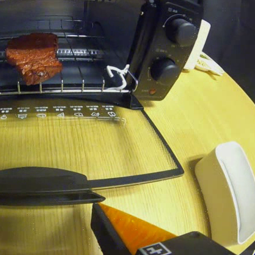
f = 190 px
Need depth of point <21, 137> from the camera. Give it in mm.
Measured from the camera, point <21, 137> is 196 millimeters away.

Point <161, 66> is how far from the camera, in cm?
Point <161, 66> appears at a camera distance of 23.0 centimeters.

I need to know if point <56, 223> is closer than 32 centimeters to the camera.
Yep.

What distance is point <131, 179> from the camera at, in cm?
The camera is separated from point <131, 179> by 15.6 centimeters.

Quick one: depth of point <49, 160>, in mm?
From where the picture was taken, point <49, 160> is about 191 millimeters away.

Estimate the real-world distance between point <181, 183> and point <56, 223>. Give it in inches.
Between point <181, 183> and point <56, 223>, the distance is 6.3 inches.

